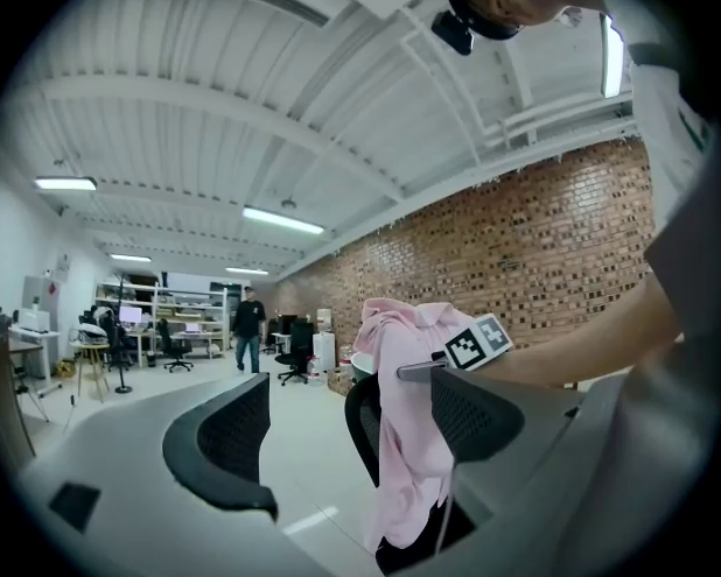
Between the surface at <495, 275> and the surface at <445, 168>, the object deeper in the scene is the surface at <445, 168>.
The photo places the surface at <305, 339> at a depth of 11.0 feet.
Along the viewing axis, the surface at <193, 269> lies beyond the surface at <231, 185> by 6.1 feet.
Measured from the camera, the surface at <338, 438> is 4.7 feet away.
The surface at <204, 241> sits 9.9 feet from the camera.
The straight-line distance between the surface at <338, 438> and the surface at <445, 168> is 11.0 feet.
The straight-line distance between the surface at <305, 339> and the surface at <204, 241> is 10.3 feet.
